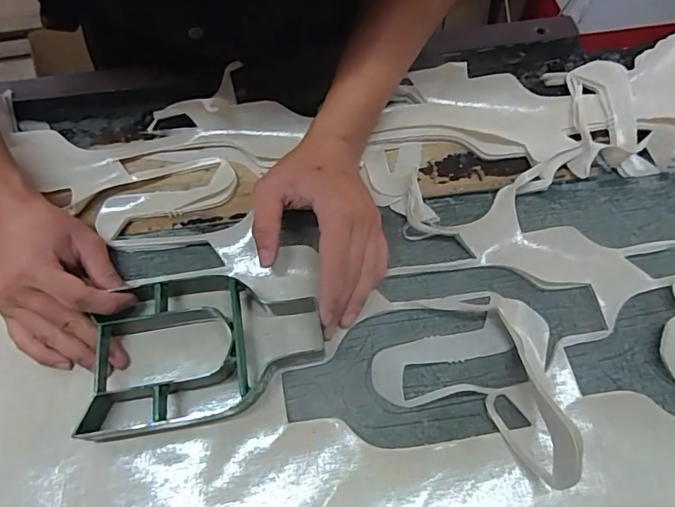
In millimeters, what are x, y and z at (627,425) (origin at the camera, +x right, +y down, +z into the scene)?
(206, 122, 352)

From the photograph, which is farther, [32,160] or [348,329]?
[32,160]

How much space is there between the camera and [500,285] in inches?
16.16

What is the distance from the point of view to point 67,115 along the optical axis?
50.4 cm

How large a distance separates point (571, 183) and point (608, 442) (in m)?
0.221

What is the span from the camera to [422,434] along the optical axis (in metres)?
0.365

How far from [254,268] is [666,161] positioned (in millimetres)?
395

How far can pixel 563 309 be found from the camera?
402 mm

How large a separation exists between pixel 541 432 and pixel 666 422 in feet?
0.285

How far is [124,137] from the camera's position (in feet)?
1.630

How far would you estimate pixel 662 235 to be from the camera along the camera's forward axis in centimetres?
42.6

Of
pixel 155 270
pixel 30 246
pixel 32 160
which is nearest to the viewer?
pixel 30 246

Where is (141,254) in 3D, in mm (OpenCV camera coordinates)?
(-171, 1, 431)

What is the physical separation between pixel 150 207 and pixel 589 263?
385 mm

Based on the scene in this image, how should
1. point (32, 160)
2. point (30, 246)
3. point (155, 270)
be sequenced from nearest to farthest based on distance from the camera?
1. point (30, 246)
2. point (155, 270)
3. point (32, 160)

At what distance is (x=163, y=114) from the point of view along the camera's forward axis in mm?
467

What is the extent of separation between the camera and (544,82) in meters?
0.509

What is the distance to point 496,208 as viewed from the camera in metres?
0.432

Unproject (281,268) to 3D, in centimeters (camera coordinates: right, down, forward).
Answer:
(-4.7, 1.2, 41.2)

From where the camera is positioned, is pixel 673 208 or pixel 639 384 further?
pixel 673 208

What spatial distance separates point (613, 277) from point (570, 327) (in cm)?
5.7

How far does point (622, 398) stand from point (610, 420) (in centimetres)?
1.9
